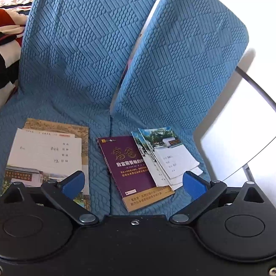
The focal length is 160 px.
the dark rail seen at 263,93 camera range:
45 cm
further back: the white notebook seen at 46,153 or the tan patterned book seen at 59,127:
the tan patterned book
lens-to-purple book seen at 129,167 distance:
41 cm
